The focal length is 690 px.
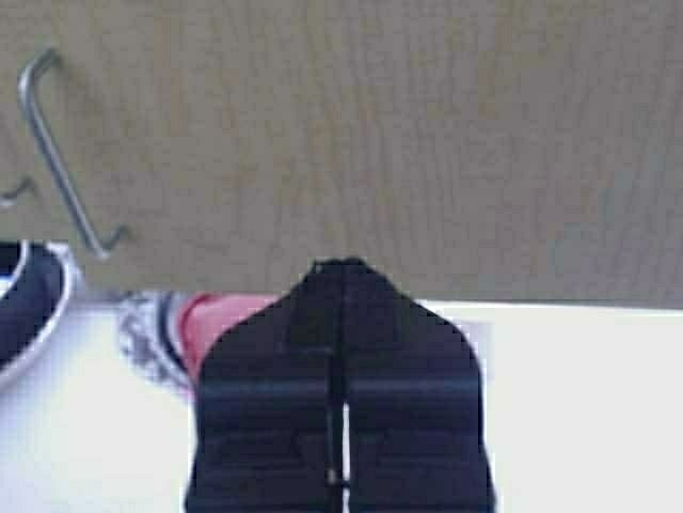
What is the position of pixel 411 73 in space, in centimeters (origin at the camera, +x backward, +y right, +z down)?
(-24.8, 1.5, -6.1)

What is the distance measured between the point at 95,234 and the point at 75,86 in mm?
73

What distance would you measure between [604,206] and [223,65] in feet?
0.520

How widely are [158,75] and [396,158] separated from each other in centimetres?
10.0

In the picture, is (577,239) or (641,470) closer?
(577,239)

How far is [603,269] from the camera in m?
0.294

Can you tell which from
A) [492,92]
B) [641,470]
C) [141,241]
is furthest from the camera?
[641,470]

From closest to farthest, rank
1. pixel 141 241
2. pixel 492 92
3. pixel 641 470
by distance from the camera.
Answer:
pixel 492 92
pixel 141 241
pixel 641 470

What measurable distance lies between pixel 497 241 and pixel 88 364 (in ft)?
1.781

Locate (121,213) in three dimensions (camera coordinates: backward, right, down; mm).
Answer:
(-330, -120, -14)

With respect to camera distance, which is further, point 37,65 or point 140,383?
point 140,383

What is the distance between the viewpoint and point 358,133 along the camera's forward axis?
0.271 metres

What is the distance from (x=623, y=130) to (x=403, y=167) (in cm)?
8.5

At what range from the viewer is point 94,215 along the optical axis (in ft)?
1.097

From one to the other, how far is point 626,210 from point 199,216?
0.618 feet

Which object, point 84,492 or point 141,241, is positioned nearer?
point 141,241

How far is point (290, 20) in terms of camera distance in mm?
244

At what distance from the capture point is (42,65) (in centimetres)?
27.2

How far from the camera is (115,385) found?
0.675m

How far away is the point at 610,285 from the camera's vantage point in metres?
0.301

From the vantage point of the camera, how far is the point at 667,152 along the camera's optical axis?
0.819 ft

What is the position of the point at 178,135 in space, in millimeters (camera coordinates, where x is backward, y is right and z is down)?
(-291, -81, -45)

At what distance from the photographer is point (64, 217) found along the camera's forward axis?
1.116ft
